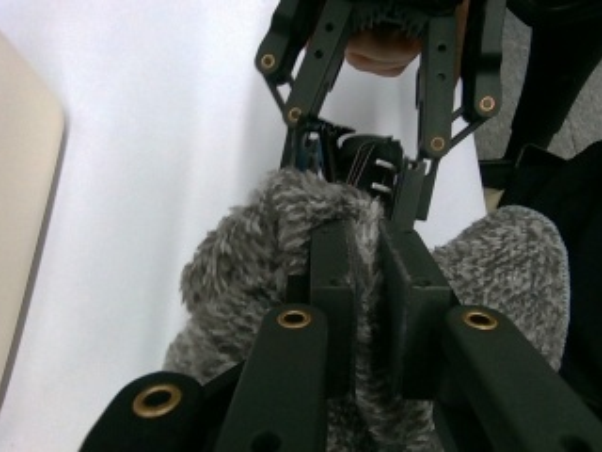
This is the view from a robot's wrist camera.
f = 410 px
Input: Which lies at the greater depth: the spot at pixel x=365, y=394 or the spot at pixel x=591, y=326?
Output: the spot at pixel x=591, y=326
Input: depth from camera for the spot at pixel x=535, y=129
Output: roughly 48 cm
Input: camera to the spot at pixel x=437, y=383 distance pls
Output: roughly 8 cm
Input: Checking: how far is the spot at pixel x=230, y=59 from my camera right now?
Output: roughly 33 cm
